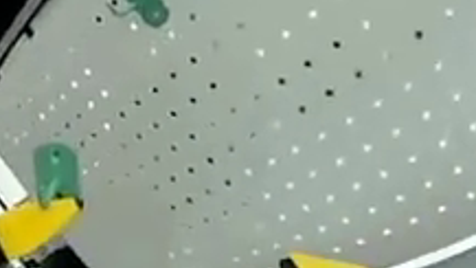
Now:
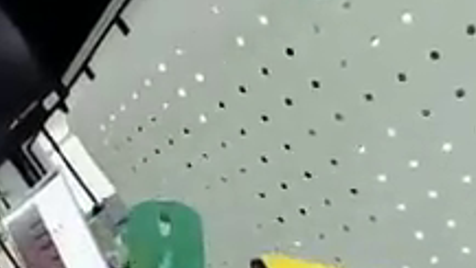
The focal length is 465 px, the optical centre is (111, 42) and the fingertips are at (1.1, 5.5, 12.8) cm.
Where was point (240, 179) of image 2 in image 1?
[139, 173]
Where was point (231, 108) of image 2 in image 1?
[132, 111]
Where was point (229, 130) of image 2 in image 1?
[129, 131]
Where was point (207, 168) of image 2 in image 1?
[111, 164]
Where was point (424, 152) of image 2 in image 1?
[301, 141]
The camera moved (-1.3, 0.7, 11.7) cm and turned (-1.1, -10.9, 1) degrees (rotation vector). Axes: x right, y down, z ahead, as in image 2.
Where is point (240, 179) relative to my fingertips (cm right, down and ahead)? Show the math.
In image 1: (139, 173)
Lens distortion: too large to triangulate
Estimated depth ≈ 34.7 cm
Right of the camera ≈ 10.2 cm
Down from the camera ≈ 10.8 cm
From the fingertips = (right, down, depth) - fingertips = (10.2, 10.8, 34.7) - (1.1, 5.5, 12.8) = (9.1, 5.3, 21.9) cm
Between the fingers? no
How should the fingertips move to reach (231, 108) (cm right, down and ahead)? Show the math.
In image 1: (132, 111)
Lens distortion: small
Corrected for the turn = (132, 111) rotated by (1.1, 10.9, -1) degrees = (224, 102)
Disparity in x = 224 - 231 = -7 px, too small to triangulate
Estimated depth ≈ 32.7 cm
Right of the camera ≈ 8.7 cm
Down from the camera ≈ 4.8 cm
From the fingertips = (right, down, depth) - fingertips = (8.7, 4.8, 32.7) - (1.1, 5.5, 12.8) = (7.6, -0.7, 19.9) cm
Between the fingers? no
